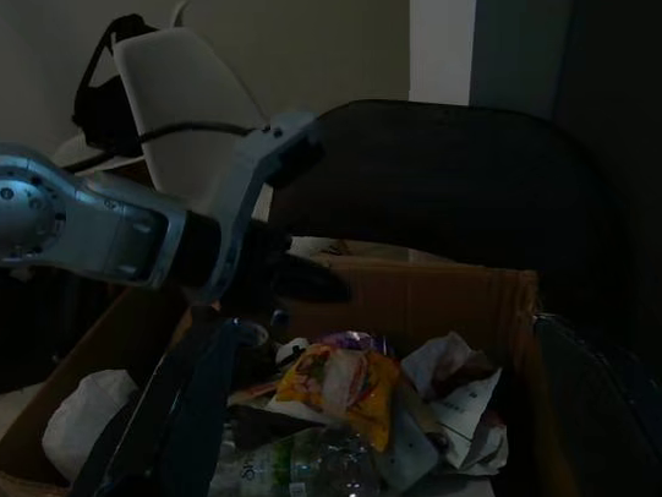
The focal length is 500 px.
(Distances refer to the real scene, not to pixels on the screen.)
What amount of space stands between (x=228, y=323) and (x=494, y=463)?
13.35 inches

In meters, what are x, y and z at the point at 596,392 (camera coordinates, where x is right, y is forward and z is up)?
(0.043, 0.079, -0.023)

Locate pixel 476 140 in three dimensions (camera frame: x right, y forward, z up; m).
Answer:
(0.157, 0.537, 0.117)

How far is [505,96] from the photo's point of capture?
56.3cm

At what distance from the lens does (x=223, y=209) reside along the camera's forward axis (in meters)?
0.285

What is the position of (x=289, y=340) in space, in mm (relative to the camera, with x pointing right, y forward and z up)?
(-47, 562, -104)

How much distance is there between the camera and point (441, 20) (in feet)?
1.859

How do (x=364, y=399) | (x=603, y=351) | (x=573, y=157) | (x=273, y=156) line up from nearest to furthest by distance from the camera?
(x=603, y=351) < (x=273, y=156) < (x=364, y=399) < (x=573, y=157)

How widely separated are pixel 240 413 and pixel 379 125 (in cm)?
35.3

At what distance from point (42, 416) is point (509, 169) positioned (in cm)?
48.7

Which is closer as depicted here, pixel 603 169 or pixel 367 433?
pixel 367 433

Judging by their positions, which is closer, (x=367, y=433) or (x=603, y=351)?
(x=603, y=351)

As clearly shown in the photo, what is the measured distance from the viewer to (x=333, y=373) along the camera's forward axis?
387 mm

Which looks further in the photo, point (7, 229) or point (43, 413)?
point (43, 413)

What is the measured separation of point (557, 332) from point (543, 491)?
34.5cm

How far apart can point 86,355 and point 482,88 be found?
489 mm

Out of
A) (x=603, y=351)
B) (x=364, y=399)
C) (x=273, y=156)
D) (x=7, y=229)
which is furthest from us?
(x=364, y=399)

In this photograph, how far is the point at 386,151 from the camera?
0.575 metres

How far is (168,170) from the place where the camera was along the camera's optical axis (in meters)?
1.014

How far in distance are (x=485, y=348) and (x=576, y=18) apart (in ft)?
1.203

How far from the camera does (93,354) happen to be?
0.472 metres

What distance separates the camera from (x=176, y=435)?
0.072 meters

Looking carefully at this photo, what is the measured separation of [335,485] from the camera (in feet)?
1.092
